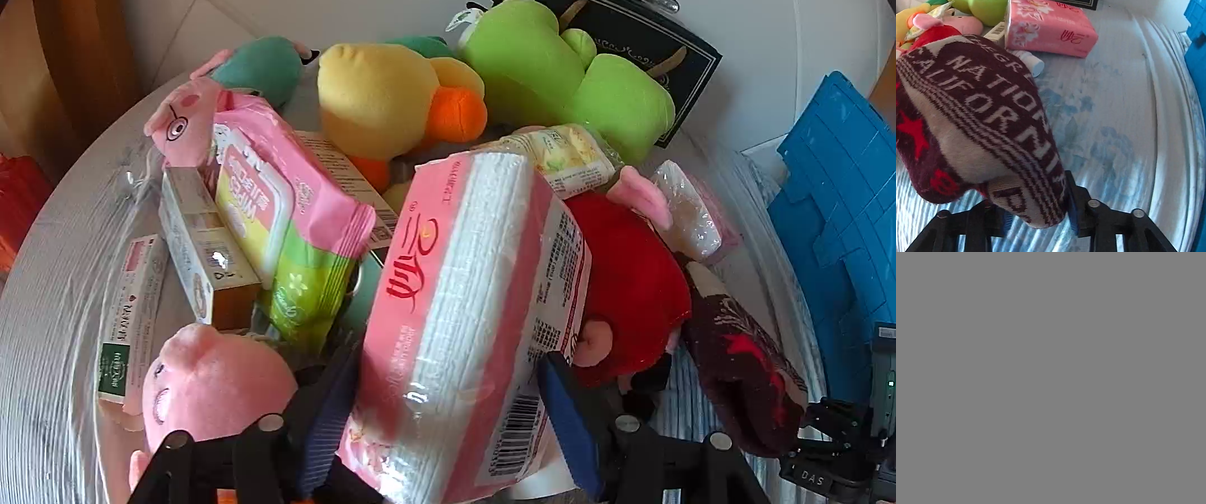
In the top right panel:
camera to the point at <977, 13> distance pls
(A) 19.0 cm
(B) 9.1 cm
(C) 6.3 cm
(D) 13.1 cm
A
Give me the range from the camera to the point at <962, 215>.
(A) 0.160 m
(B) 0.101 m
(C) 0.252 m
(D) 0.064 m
D
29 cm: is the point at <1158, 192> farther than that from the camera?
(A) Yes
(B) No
B
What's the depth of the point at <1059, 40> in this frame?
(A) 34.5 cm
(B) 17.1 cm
B
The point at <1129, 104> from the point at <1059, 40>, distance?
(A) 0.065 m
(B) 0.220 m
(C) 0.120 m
C
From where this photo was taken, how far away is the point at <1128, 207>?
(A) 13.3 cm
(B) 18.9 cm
A
